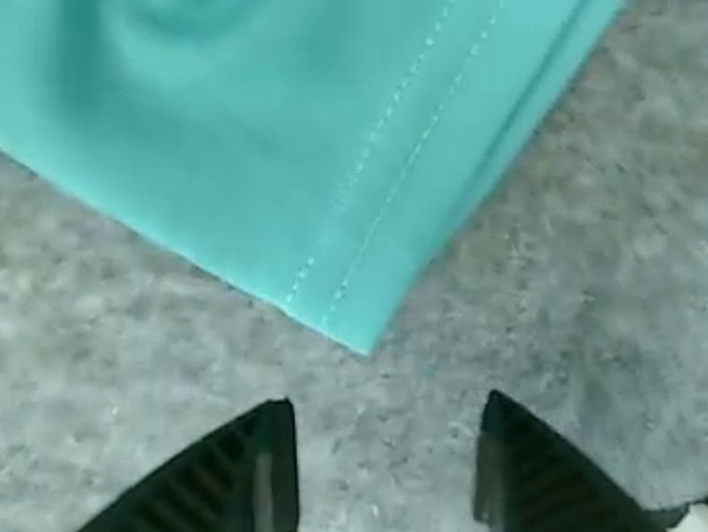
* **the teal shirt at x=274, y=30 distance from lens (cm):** 13.5
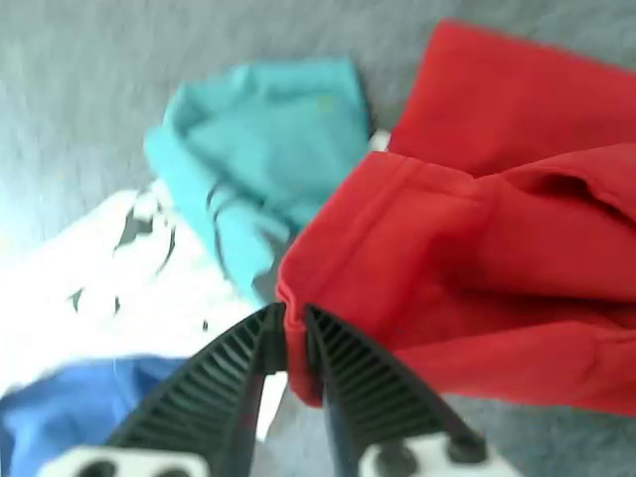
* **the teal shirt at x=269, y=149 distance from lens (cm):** 22.9
